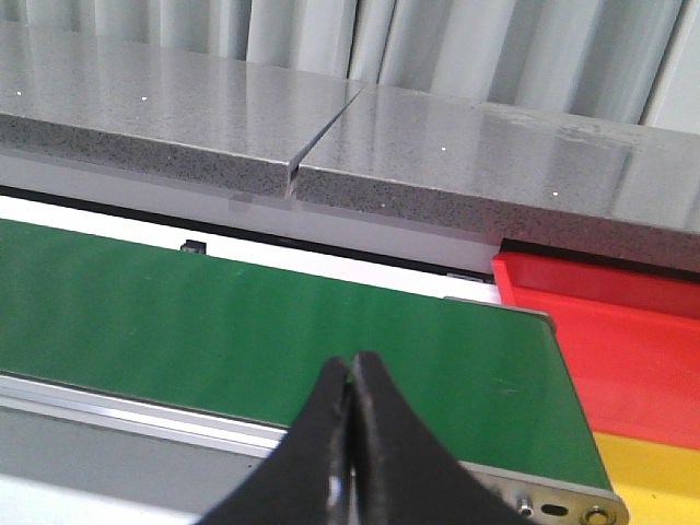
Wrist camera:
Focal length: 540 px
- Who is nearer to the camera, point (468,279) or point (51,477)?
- point (51,477)
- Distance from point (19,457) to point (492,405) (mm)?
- roughly 254 mm
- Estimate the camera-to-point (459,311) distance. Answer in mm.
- roughly 371 mm
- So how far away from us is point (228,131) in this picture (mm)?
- roughly 609 mm
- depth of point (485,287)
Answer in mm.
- roughly 559 mm
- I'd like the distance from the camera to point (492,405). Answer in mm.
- roughly 291 mm
